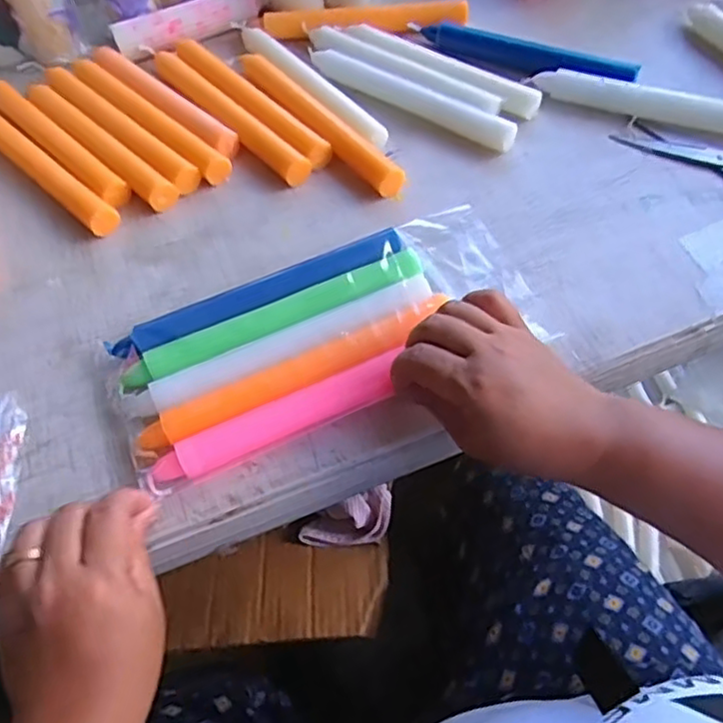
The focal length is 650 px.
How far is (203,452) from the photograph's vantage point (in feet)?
1.22

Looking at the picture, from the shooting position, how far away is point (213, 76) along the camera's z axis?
0.57 metres

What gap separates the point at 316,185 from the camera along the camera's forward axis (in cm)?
50.7

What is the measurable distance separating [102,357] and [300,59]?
0.33 m

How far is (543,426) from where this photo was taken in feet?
1.08

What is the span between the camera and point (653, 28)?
595 millimetres

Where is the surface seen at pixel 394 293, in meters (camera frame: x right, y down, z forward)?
(0.022, -0.045, 0.421)

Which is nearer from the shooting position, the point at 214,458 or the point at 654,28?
the point at 214,458

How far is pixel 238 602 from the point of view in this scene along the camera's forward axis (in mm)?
584

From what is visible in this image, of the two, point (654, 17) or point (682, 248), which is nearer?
point (682, 248)

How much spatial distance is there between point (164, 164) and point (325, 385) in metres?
0.24

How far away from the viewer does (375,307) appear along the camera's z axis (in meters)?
0.41

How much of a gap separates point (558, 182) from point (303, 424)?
0.28 m

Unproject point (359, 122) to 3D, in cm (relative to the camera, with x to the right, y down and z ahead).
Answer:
(-0.2, -19.1, 51.6)

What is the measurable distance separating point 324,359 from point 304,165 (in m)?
0.19

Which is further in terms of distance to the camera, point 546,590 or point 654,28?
point 654,28

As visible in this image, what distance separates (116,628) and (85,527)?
0.05 metres

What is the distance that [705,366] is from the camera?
2.065ft

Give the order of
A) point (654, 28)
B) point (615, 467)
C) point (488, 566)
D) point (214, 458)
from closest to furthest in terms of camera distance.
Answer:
point (615, 467)
point (214, 458)
point (488, 566)
point (654, 28)

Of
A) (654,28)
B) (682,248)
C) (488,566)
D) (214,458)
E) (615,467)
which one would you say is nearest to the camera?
(615,467)

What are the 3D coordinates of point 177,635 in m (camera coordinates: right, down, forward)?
(-0.160, 0.238, 0.561)

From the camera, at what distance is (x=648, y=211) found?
476 millimetres

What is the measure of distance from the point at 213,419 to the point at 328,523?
0.925 feet
